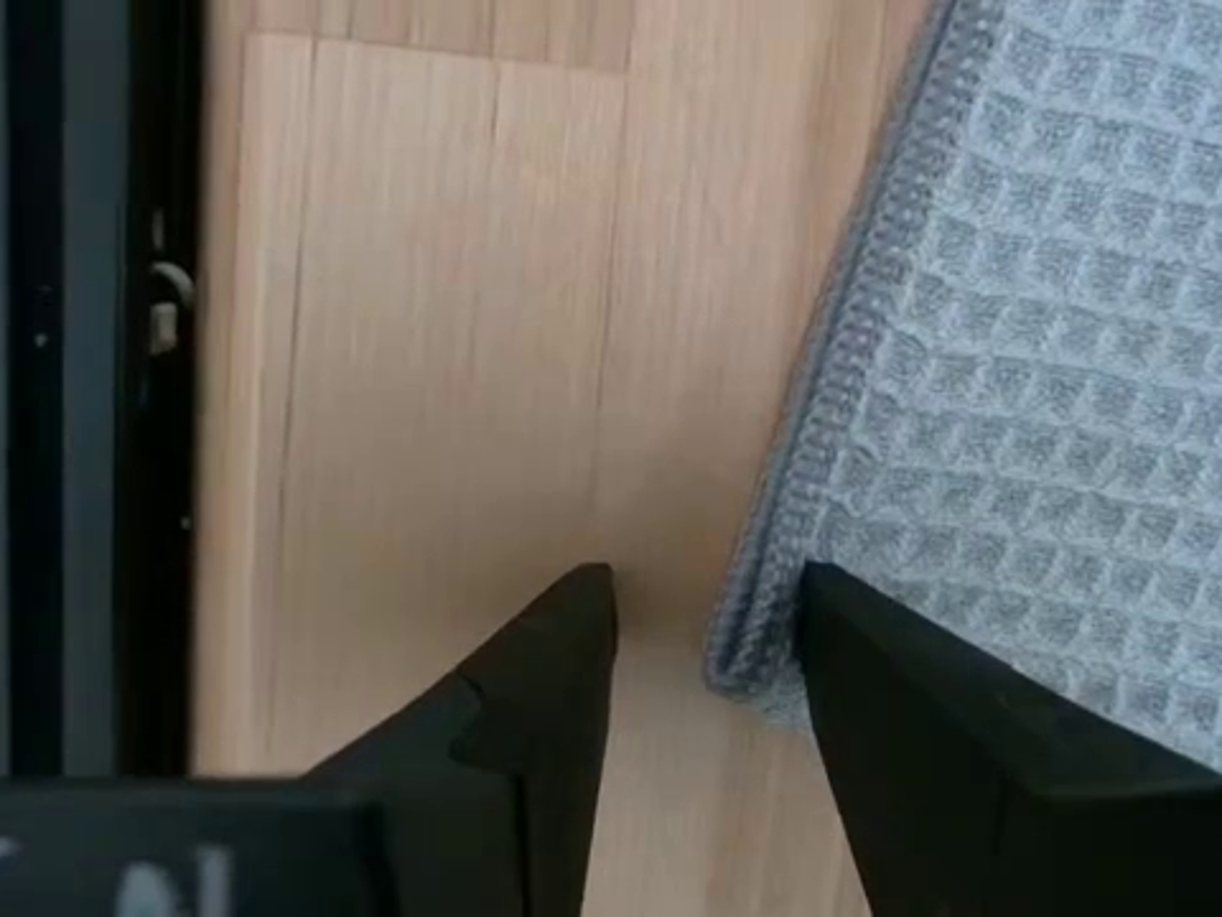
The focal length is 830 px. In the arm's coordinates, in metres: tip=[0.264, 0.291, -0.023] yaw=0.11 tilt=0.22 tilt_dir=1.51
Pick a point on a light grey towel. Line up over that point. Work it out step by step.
Light grey towel: at (1116, 449)
Where the gripper would land: (725, 599)
Error right in the image: about 0.045 m
Error up in the image: about 0.021 m
Image right, in the arm's axes = (cos(yaw), sin(yaw)) = (cos(0.11), sin(0.11)) = (0.994, 0.110)
Image up, in the arm's axes = (-sin(yaw), cos(yaw)) = (-0.110, 0.994)
Move = error right * image right + error up * image up = 0.045 * (0.994, 0.110) + 0.021 * (-0.110, 0.994) = (0.042, 0.026) m
Goal = tip + move = (0.264, 0.291) + (0.042, 0.026) = (0.306, 0.317) m
Length of the move = sqrt(0.042^2 + 0.026^2) = 0.049 m
Lined up to begin with (within 0.02 m)? 0.049 >= 0.02, so no
